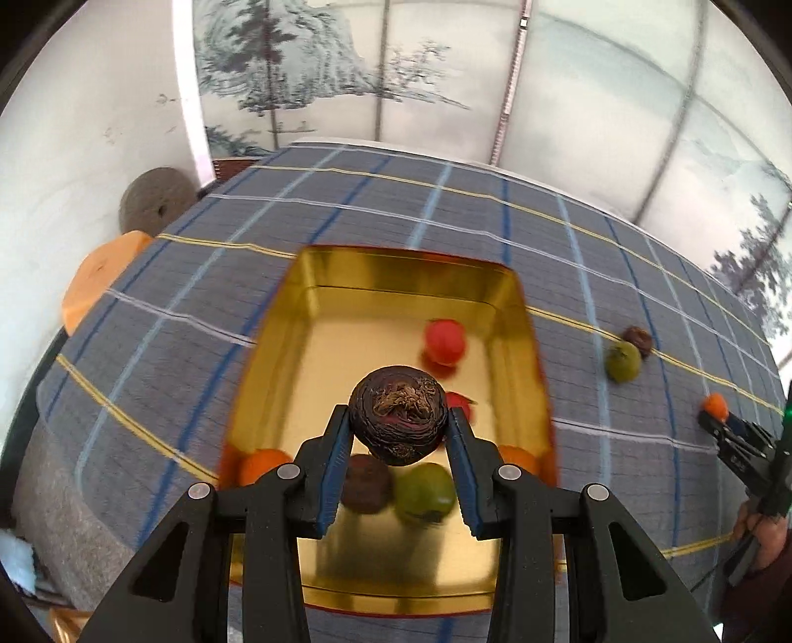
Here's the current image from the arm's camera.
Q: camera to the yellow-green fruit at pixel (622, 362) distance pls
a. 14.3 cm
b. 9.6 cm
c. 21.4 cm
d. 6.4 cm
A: c. 21.4 cm
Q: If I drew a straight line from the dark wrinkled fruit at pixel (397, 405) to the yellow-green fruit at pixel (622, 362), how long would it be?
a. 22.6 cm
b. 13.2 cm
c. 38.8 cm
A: a. 22.6 cm
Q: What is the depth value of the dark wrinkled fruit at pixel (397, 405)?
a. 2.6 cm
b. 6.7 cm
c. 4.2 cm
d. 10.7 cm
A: d. 10.7 cm
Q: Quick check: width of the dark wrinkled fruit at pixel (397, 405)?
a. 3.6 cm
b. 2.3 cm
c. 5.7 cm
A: a. 3.6 cm
